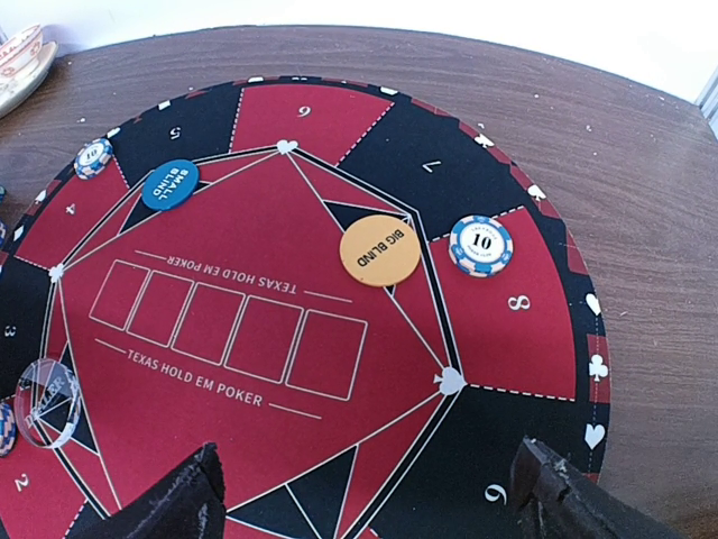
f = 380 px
For this photo, is the point at (567, 181) or the point at (449, 385) closer to the camera? point at (449, 385)
Estimate depth: the point at (438, 385). [millimetres] Number only. 194
For this image, is the camera closer to the point at (411, 52) or not, when compared with the point at (210, 376)? no
